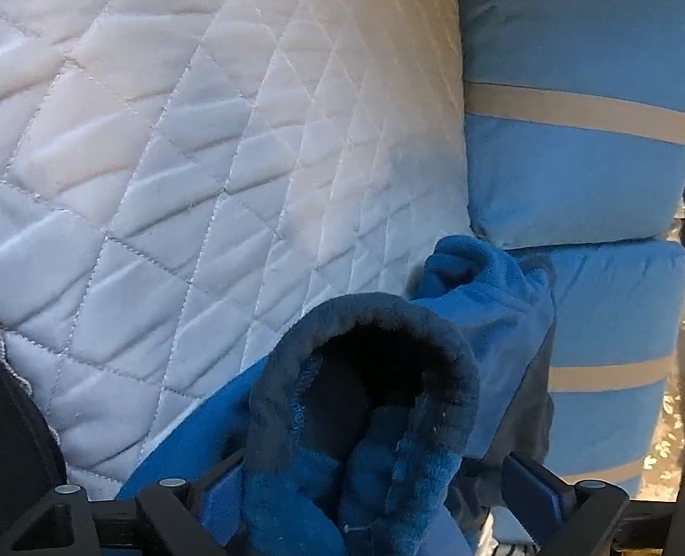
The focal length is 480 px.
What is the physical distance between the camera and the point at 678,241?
2.214 feet

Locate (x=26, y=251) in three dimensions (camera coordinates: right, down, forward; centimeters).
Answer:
(-10.7, -1.3, 13.9)

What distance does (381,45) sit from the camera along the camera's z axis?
36.1 centimetres

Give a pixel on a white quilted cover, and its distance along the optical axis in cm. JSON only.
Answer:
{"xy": [160, 126], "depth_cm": 17.9}

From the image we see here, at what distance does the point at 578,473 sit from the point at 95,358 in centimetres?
82.8

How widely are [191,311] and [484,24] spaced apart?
50.6cm

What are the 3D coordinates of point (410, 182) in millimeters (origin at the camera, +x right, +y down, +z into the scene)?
(60, -87, 431)

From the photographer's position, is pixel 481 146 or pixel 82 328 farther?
pixel 481 146

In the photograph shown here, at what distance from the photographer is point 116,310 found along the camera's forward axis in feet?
0.558

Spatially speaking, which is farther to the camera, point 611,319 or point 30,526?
point 611,319

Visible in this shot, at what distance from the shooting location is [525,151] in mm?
566

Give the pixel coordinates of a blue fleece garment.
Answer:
[360,429]

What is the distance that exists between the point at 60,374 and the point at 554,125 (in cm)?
57.8

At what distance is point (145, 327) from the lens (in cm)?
18.2

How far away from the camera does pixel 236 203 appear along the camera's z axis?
8.86 inches

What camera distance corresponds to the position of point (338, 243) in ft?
1.051

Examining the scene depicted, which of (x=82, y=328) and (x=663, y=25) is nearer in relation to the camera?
(x=82, y=328)

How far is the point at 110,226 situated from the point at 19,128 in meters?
0.053

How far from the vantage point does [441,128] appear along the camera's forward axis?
19.92 inches
